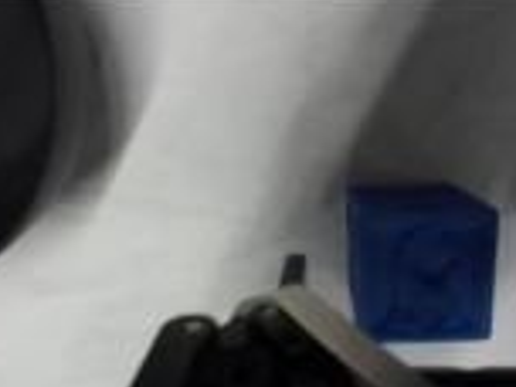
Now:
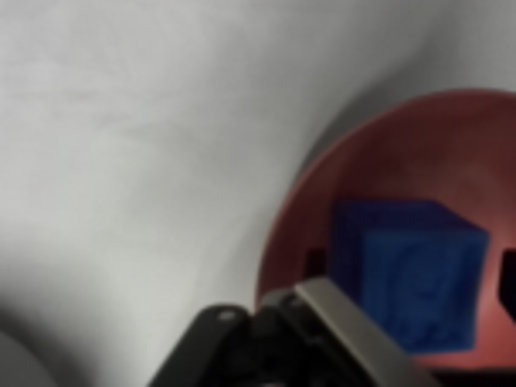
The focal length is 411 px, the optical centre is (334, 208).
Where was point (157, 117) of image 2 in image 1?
hidden
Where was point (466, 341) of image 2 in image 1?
moved
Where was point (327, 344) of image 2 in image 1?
on the gripper
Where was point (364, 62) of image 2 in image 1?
out of view
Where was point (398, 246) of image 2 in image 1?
moved
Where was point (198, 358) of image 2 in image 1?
on the gripper
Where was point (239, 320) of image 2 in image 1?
on the gripper
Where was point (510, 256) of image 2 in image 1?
on the gripper
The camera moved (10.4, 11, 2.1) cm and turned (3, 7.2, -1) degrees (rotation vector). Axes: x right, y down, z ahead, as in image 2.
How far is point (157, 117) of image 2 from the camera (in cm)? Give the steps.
Same point in image 1: hidden, so can't triangulate
Depth by eye ≈ 19.8 cm
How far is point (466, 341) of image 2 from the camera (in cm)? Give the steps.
Same point in image 1: it moved, so can't triangulate
Depth by eye ≈ 15.7 cm
